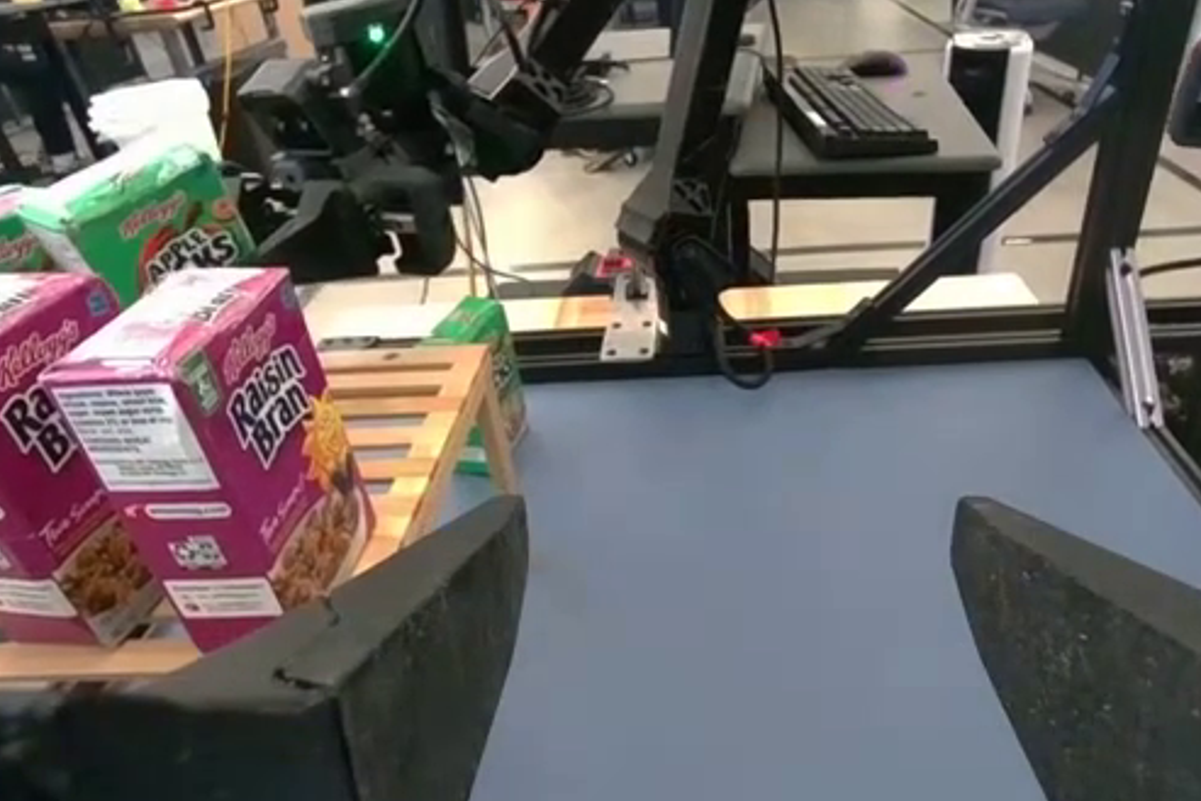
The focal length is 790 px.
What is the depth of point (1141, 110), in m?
0.607
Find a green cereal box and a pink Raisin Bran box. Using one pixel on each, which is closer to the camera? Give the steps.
Green cereal box: at (132, 222), depth ≈ 35.3 cm
Pink Raisin Bran box: at (191, 393), depth ≈ 22.4 cm
Depths: 22.4 < 35.3
Closer to the camera: pink Raisin Bran box
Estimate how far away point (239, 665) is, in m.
0.061
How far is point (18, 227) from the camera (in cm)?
35.1
